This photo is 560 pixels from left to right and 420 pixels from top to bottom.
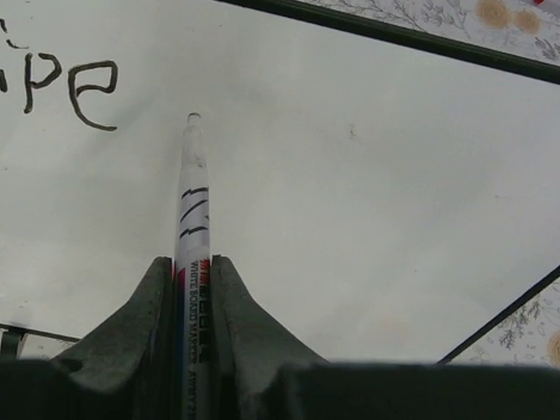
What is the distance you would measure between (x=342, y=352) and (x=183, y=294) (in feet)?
0.88

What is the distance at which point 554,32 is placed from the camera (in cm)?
61.8

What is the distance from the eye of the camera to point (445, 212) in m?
0.25

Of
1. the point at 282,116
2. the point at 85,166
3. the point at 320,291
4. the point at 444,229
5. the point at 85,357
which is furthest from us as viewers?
the point at 320,291

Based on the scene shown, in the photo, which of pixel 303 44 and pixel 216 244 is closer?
pixel 303 44

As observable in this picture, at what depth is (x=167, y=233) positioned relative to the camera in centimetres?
27.3

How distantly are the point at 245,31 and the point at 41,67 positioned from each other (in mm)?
85

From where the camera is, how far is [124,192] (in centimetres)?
25.0

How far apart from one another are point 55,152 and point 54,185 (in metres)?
0.02

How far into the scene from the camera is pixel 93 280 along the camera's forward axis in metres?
0.31

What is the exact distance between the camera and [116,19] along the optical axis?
18.1cm

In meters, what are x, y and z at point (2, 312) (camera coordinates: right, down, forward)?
(-0.203, 0.076, 0.353)

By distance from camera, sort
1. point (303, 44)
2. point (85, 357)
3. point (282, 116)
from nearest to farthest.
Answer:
1. point (85, 357)
2. point (303, 44)
3. point (282, 116)

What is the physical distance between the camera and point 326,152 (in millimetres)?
227

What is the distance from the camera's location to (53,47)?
0.19 meters

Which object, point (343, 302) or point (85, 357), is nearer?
point (85, 357)

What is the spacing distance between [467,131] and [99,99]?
0.15 m

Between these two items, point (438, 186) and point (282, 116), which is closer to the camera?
point (282, 116)

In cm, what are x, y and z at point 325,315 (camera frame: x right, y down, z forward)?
(2.6, 6.4, 32.3)

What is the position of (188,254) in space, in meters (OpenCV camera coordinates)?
(-0.023, 0.011, 0.124)

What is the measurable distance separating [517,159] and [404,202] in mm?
48

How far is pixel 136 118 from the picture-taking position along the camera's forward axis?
0.21m

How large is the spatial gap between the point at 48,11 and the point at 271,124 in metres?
0.10
